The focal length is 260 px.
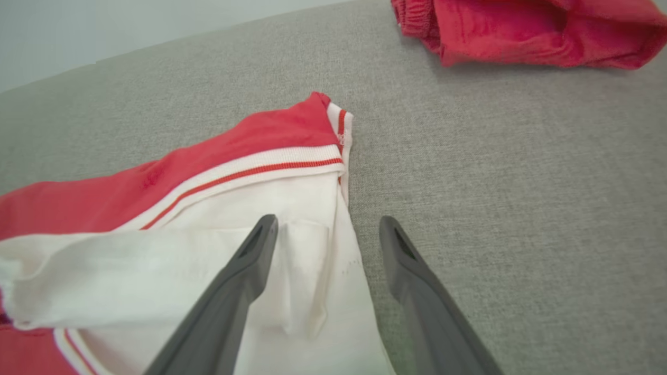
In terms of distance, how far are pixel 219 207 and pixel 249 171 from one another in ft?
0.077

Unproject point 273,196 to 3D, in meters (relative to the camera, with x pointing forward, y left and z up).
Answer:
(0.127, 0.030, -0.004)

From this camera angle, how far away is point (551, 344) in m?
0.093

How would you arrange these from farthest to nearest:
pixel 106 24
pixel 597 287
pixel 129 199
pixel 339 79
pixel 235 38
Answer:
pixel 106 24 > pixel 235 38 > pixel 339 79 > pixel 129 199 > pixel 597 287

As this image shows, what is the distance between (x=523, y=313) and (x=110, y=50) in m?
0.829

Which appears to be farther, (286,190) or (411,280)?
(286,190)

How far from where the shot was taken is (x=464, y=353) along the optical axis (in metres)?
0.056

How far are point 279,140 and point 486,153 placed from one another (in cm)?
11.2

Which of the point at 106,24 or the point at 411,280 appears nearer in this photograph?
the point at 411,280

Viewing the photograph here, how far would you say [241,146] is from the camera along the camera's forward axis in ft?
0.454

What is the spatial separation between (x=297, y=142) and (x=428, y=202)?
0.243ft

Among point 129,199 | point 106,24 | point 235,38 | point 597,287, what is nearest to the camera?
point 597,287

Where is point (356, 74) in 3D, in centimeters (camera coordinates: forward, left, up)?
(19.4, -1.6, 8.2)

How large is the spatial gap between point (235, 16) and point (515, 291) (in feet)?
2.112

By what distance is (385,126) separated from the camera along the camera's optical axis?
16.2cm

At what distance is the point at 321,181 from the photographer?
0.131m

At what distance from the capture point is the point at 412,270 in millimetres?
80

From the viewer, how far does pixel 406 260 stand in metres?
0.084

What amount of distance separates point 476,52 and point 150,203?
0.206 metres

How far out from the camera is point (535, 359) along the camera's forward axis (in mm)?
91

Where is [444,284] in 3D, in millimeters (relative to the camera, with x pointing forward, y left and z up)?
(110, -48, -42)

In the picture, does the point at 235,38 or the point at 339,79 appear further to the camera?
the point at 235,38

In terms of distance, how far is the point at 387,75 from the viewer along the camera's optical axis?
0.188m
